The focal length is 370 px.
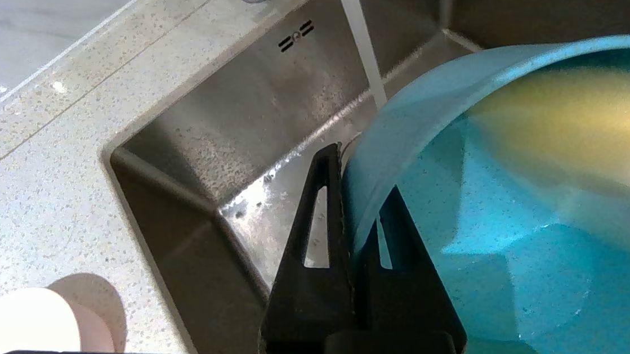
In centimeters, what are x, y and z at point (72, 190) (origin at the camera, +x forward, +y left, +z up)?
(37.6, 25.2, -1.4)

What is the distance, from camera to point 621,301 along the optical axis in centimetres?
13.7

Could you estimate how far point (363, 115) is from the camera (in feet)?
1.841

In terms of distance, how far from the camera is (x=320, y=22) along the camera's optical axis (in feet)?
1.417

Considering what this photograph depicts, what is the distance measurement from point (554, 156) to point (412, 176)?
0.175 feet

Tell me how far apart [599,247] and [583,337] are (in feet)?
0.115

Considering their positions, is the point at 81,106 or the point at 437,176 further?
the point at 81,106

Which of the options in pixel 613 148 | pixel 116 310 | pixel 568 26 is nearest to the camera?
pixel 613 148

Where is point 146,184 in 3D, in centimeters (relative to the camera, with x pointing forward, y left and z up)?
(42.2, 19.5, -0.8)

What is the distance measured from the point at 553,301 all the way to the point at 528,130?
0.072 meters

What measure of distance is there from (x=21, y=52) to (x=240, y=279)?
358 millimetres

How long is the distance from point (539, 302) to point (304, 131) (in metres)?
0.417

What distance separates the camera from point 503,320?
15.6cm

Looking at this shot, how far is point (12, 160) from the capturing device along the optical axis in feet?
1.386

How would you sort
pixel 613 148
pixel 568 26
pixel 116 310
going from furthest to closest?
pixel 568 26
pixel 116 310
pixel 613 148

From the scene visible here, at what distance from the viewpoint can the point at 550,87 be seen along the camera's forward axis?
0.125 m

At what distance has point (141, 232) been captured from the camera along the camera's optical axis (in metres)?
0.332

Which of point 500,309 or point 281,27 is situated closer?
point 500,309

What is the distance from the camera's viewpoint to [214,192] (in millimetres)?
518

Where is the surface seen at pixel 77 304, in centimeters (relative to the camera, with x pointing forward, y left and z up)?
(29.0, 19.1, -10.2)

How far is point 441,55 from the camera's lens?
0.561m

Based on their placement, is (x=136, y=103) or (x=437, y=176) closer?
(x=437, y=176)

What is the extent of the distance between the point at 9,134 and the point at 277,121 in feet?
1.063
